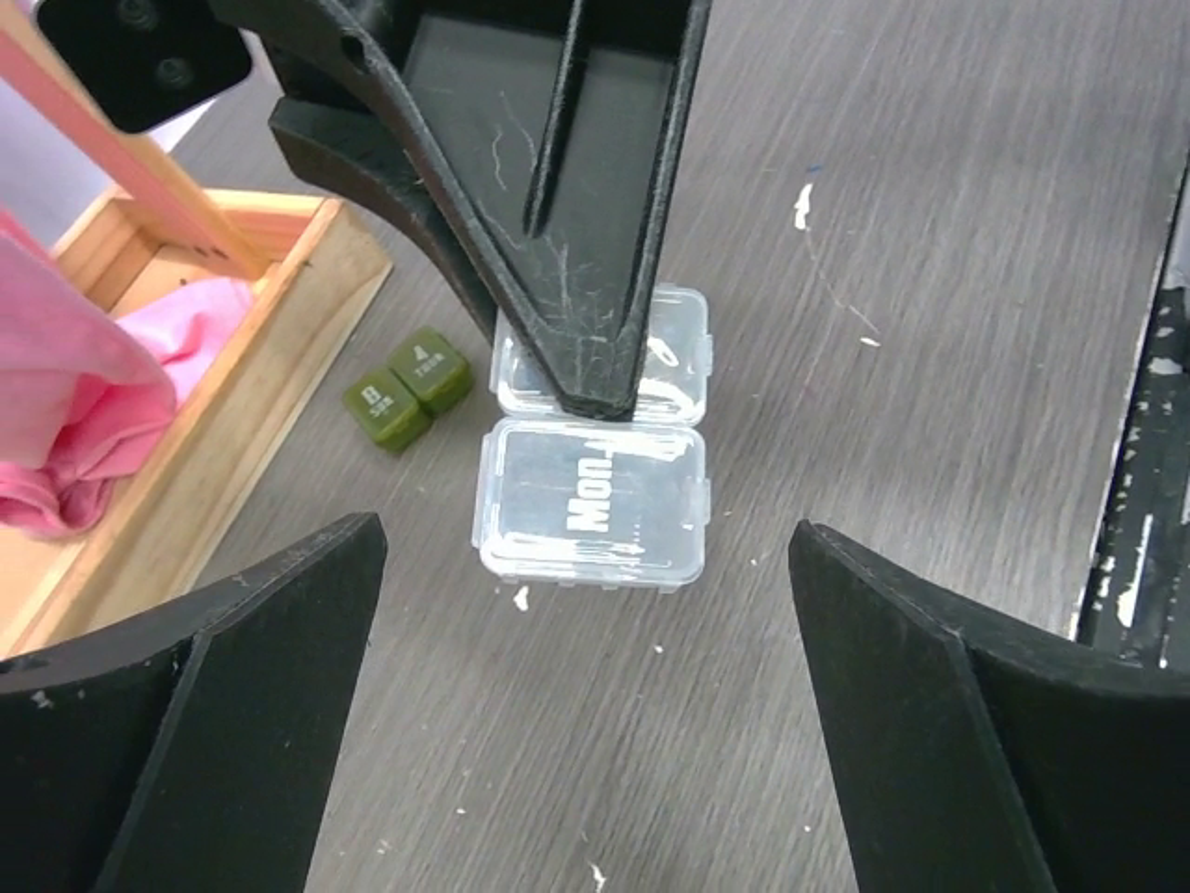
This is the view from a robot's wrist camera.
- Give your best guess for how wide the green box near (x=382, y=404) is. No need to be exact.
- Probably around 3 centimetres.
